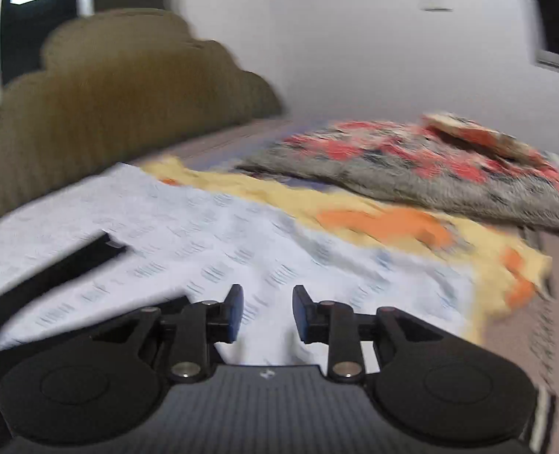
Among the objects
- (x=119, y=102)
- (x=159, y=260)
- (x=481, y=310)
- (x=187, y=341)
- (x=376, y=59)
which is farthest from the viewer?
(x=376, y=59)

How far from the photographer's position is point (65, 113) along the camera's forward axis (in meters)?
0.811

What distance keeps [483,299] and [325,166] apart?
0.457 metres

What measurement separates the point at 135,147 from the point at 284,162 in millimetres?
851

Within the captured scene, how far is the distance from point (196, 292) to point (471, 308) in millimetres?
242

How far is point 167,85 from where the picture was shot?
115.6 cm

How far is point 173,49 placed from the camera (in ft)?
3.651

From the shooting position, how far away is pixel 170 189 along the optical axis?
543 millimetres

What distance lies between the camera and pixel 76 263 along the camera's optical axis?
29.6cm

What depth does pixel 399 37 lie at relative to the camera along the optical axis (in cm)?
111.1

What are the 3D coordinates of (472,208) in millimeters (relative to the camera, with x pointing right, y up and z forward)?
(299, 28, 349)

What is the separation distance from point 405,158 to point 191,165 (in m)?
0.585

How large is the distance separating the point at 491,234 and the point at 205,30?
163.5 centimetres

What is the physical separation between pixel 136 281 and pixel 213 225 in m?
0.132

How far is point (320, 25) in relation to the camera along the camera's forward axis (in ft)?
4.459

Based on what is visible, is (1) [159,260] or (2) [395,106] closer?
(1) [159,260]

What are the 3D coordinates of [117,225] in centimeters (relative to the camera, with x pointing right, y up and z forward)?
(-27.4, 0.2, 40.9)

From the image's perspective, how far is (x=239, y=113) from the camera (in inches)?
61.25

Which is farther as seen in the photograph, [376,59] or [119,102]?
[376,59]

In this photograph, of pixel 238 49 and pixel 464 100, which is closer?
pixel 464 100

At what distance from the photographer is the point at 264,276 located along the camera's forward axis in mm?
251

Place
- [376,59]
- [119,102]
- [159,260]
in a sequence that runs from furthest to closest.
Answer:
[376,59]
[119,102]
[159,260]

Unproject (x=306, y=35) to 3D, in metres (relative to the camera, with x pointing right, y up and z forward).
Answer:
(0.181, 1.233, 1.454)
